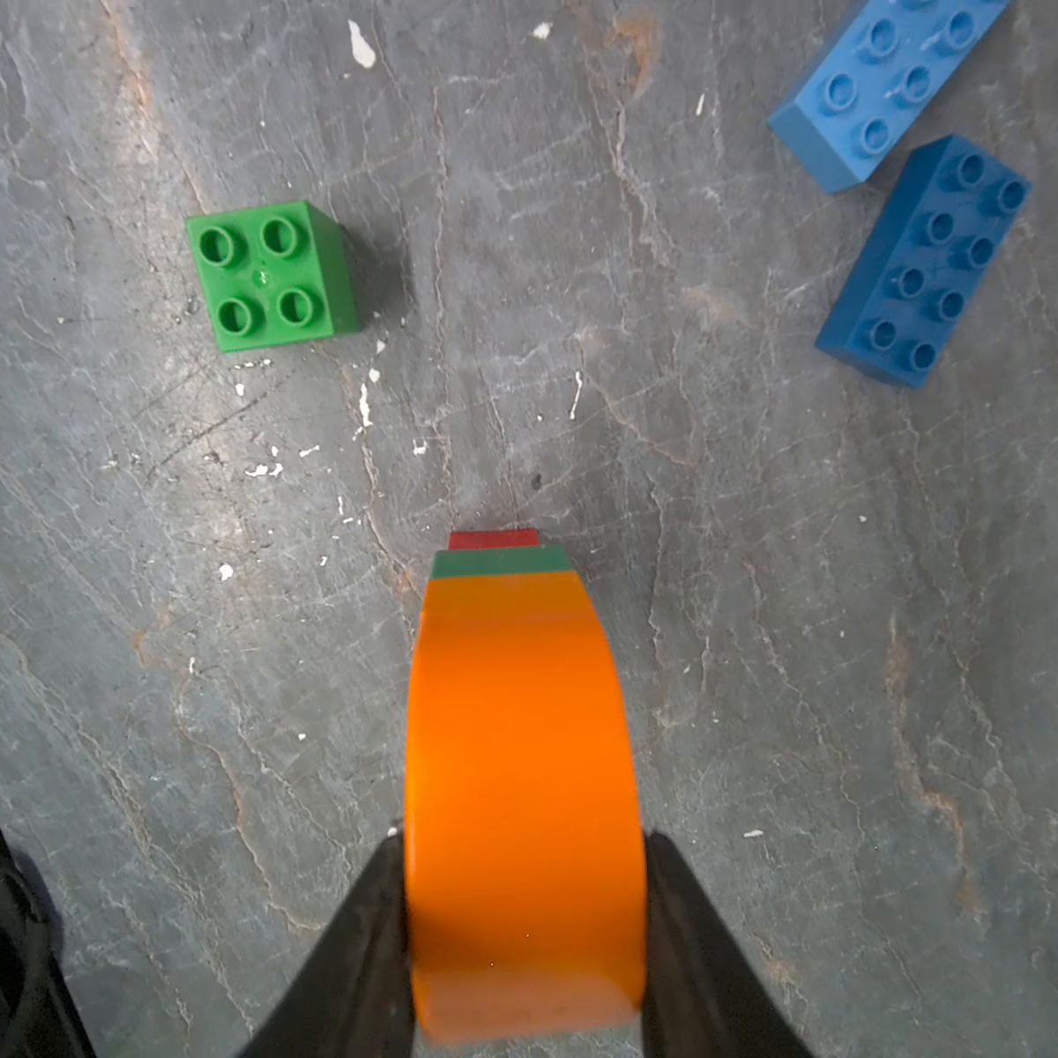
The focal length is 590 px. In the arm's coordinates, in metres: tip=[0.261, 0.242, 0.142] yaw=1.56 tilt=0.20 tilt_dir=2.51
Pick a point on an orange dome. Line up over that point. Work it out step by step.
Orange dome: pixel (523, 733)
Going straight down, the gripper lands at: (529, 865)
Error right in the image ~ -0.001 m
Error up in the image ~ 0.025 m
Image right, in the arm's axes = (cos(yaw), sin(yaw)) = (cos(1.56), sin(1.56)) = (0.011, 1.000)
Image up, in the arm's axes = (-sin(yaw), cos(yaw)) = (-1.000, 0.011)
Move = error right * image right + error up * image up = -0.001 * (0.011, 1.000) + 0.025 * (-1.000, 0.011) = (-0.025, -0.001) m
New position = tip + move = (0.261, 0.242) + (-0.025, -0.001) = (0.236, 0.241) m
Length of the move = sqrt((-0.025)**2 + (-0.001)**2) = 0.025 m
Already lined up (within 0.02 m)? 0.025 >= 0.02, so no
